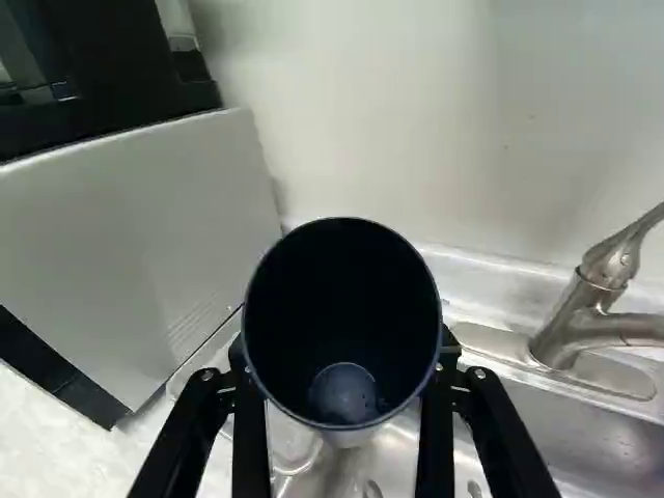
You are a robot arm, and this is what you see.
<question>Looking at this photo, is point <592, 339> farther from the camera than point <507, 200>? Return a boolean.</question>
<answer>False</answer>
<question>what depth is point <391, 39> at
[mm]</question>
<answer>313 millimetres or so.</answer>
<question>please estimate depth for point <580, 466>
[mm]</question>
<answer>Maybe 358 millimetres.</answer>
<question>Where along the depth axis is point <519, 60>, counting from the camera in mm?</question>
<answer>Close to 276 millimetres.</answer>
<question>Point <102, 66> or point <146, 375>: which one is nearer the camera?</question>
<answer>Looks like point <102, 66>.</answer>
